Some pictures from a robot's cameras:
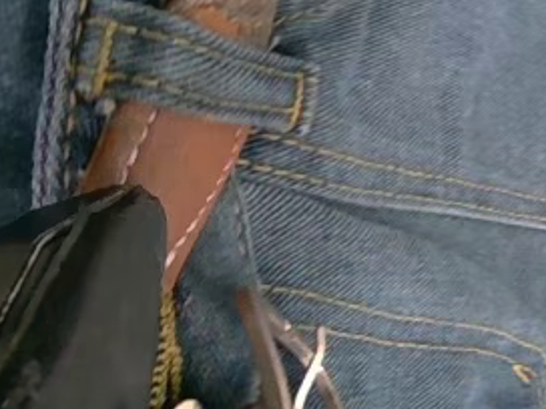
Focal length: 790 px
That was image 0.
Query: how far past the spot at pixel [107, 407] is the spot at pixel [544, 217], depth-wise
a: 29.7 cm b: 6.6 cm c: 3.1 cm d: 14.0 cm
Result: d
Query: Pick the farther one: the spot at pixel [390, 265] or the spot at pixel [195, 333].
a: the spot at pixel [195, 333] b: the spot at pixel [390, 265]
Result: b
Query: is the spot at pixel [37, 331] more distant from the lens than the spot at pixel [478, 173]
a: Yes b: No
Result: b
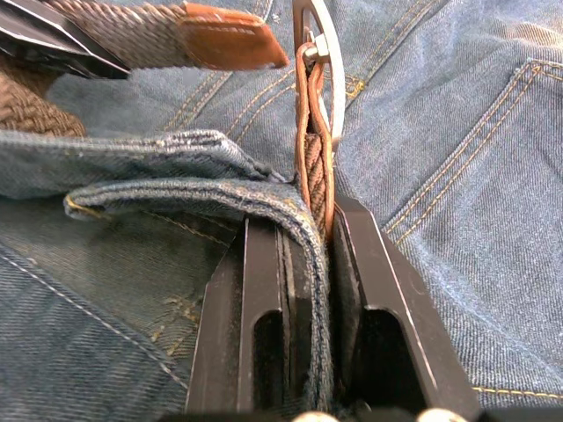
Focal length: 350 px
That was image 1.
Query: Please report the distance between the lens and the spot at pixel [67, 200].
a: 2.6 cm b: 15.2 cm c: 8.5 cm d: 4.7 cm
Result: c
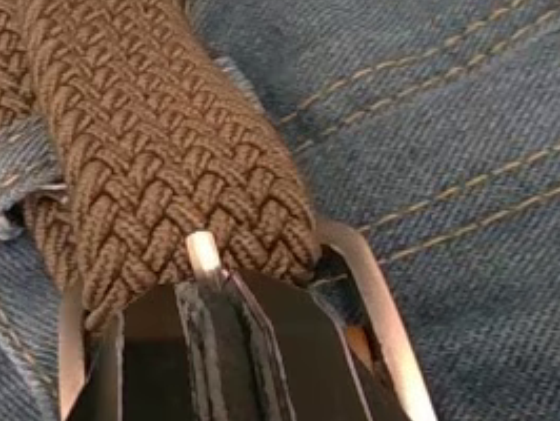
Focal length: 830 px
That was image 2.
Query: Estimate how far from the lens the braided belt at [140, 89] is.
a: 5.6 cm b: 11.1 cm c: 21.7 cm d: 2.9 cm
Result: b
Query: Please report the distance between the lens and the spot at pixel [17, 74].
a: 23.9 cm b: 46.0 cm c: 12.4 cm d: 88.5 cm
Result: c
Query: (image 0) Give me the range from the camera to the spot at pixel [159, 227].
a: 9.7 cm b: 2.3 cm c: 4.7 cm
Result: a
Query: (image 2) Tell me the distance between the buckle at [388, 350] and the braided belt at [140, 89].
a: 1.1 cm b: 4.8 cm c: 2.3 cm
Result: b
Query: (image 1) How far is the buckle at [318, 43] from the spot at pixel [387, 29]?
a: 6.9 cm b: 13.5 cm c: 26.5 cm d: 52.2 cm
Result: b
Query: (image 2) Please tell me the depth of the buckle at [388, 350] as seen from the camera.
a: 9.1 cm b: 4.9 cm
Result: a
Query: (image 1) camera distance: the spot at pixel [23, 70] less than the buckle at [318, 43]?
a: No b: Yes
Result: a
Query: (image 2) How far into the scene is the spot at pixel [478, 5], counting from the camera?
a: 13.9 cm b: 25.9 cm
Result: a
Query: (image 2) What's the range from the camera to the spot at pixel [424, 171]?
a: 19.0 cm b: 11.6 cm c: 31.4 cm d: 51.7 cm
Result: b
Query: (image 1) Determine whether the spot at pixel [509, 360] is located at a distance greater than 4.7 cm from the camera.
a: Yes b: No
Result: a
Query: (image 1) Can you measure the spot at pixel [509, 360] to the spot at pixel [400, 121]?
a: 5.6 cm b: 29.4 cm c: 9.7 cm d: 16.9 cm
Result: c
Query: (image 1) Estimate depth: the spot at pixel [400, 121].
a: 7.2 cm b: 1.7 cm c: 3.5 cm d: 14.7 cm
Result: d
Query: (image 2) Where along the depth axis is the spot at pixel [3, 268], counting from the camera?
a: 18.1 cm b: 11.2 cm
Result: b
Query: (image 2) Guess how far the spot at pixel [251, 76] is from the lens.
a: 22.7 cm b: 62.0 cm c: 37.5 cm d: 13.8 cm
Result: d
